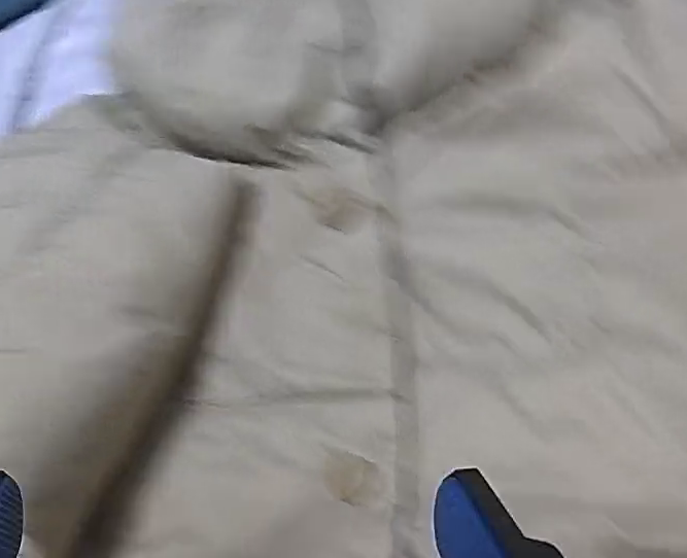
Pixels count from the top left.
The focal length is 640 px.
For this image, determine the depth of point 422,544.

0.165 meters

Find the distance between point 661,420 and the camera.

0.164 meters

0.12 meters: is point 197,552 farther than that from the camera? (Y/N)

Y

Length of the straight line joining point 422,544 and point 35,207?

0.218 meters

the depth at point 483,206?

0.216 meters

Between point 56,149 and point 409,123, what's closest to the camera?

Point 409,123

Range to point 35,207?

0.263 meters

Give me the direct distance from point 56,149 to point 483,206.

0.202 meters

